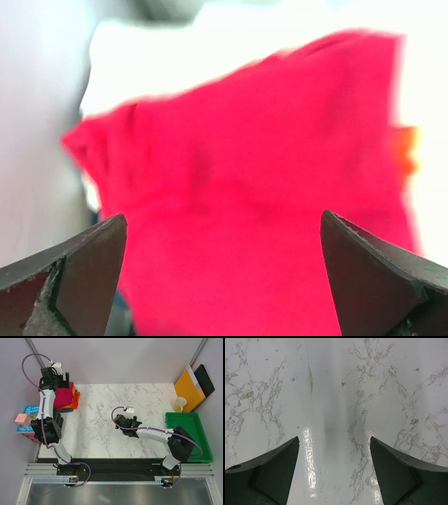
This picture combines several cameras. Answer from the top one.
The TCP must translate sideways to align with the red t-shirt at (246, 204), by 1.7cm to the right.
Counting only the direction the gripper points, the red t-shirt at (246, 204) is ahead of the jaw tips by 6.5cm.
